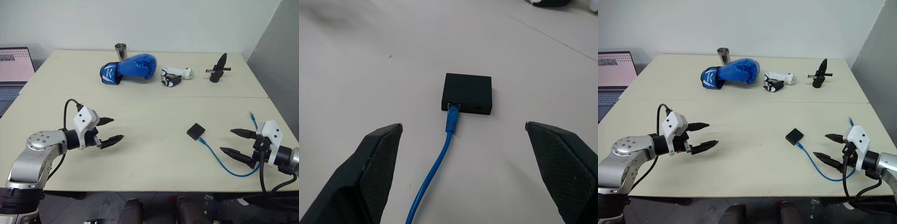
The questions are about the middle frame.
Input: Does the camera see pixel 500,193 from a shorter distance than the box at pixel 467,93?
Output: Yes
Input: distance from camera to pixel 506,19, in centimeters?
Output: 34 cm
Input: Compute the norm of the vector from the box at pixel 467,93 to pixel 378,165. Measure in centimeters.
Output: 15 cm
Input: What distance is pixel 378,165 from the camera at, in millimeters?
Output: 69 mm
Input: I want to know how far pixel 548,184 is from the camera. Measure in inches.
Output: 3 in
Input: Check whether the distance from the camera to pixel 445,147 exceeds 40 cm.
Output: No
